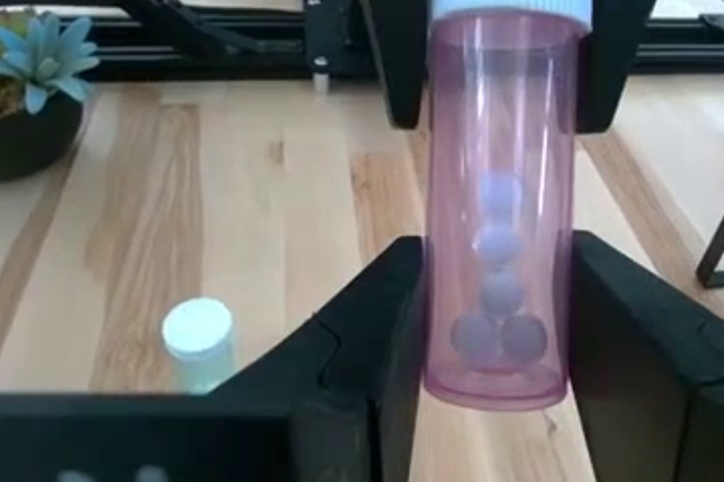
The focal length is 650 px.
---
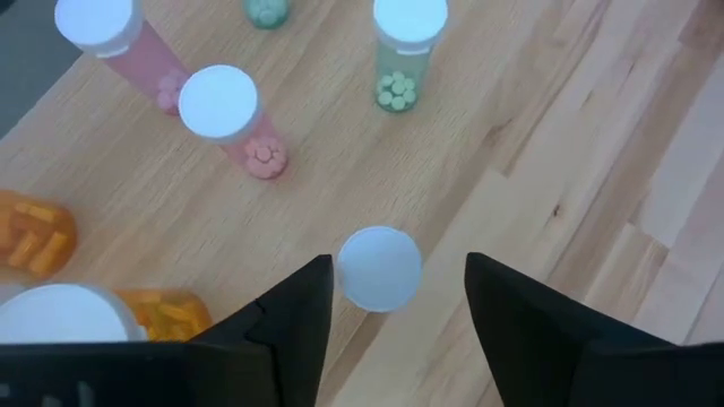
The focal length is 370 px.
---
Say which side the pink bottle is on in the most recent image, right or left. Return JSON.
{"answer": "left"}

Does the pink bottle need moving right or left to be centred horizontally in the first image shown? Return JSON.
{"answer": "left"}

